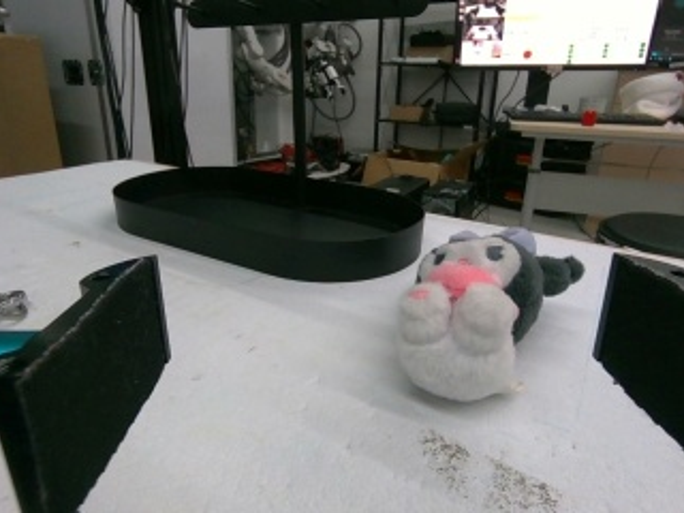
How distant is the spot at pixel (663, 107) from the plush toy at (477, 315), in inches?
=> They're about 69.5 in apart.
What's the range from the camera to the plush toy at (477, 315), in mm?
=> About 179 mm from the camera.
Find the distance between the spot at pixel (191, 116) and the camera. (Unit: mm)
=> I'd estimate 2510 mm.
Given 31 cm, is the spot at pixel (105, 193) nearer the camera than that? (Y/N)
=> N.
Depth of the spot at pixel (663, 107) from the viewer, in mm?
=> The spot at pixel (663, 107) sits about 1539 mm away.
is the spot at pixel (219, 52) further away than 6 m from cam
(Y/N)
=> N.
